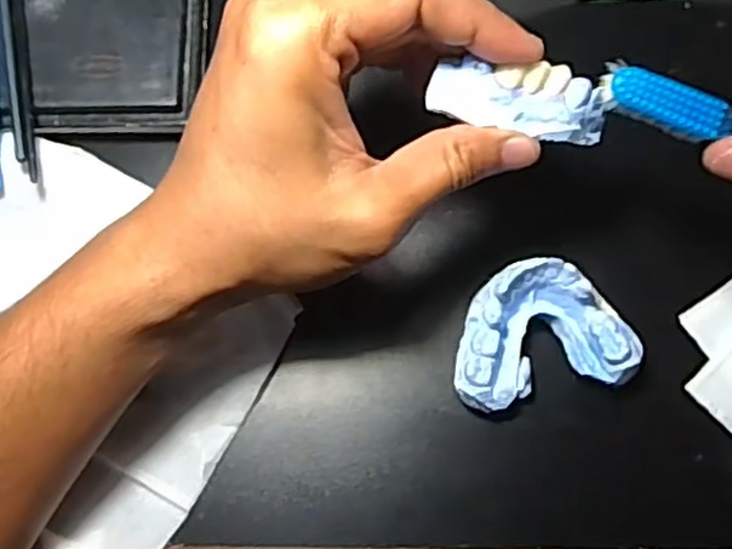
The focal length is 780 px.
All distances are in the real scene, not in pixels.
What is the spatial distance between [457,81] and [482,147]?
23 mm

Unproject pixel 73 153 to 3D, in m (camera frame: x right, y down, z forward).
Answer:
(-0.120, -0.050, 0.321)

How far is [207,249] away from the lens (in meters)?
0.236

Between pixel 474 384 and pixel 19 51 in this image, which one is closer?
pixel 474 384

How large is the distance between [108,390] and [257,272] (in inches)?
2.48

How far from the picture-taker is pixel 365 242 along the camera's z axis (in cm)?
23.8

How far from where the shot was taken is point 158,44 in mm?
322

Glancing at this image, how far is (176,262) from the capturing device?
23.8 cm

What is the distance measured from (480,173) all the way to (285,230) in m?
0.068

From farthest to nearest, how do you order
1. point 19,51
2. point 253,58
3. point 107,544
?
point 19,51 → point 107,544 → point 253,58

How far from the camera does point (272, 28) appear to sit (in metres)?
0.217

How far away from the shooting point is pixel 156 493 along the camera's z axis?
11.66 inches

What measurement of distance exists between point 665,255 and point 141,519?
0.231 meters

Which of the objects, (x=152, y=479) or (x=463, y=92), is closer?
(x=463, y=92)

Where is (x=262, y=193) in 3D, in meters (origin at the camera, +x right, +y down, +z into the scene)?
(-0.031, -0.024, 0.231)

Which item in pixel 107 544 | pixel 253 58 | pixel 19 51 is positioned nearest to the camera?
pixel 253 58

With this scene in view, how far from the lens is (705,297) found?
316 mm

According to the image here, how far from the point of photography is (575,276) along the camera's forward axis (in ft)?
0.962

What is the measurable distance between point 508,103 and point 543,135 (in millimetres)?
16

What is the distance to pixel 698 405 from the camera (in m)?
0.305

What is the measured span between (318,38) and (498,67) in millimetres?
64

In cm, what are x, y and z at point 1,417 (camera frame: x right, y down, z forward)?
(-10.9, 4.3, 23.3)

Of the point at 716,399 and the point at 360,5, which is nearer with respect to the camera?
the point at 360,5
